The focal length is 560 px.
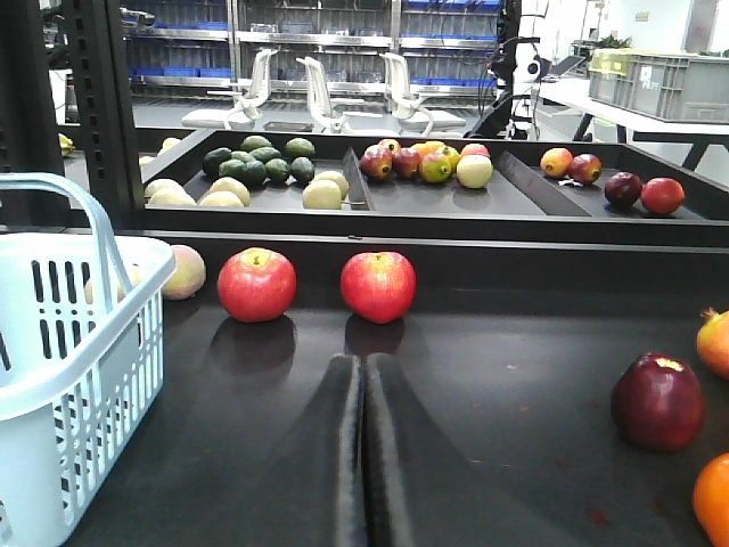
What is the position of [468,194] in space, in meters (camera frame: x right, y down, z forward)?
(0.244, -0.147, 1.299)

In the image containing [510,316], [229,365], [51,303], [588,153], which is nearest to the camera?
[51,303]

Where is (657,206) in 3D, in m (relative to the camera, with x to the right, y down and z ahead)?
(0.602, -0.105, 1.160)

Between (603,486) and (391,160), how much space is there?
3.326 feet

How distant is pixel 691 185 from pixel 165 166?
3.646 feet

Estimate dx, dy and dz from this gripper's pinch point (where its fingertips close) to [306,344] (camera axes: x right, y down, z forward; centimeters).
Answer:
(-6.7, 7.4, 55.8)

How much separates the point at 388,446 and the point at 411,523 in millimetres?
20

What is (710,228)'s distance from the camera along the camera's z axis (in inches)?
35.77

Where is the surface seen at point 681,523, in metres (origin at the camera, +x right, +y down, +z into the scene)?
(0.250, 0.208, 0.445)

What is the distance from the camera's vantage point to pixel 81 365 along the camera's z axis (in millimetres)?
366

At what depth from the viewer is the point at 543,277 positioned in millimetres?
830

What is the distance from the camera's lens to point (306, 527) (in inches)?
2.38

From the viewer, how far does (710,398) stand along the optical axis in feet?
1.971

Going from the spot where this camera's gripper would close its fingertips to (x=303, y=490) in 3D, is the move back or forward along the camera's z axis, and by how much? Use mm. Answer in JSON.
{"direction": "back", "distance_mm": 51}

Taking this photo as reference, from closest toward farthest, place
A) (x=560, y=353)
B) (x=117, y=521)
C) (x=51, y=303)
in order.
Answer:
1. (x=117, y=521)
2. (x=51, y=303)
3. (x=560, y=353)

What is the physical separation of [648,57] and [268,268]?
1.967 metres

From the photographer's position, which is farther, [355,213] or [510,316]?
[355,213]

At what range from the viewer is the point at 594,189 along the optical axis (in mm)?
1357

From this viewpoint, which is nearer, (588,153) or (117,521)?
(117,521)

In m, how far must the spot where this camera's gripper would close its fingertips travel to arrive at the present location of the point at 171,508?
0.391

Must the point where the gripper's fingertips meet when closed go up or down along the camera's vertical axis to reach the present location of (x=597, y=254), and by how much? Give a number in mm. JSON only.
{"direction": "up", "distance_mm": 35}

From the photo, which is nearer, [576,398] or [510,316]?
[576,398]

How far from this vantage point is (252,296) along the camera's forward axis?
0.682m

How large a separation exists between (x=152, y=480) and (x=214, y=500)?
59mm

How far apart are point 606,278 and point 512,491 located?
1.504ft

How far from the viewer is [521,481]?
48.1 centimetres

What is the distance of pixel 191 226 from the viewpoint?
0.911 m
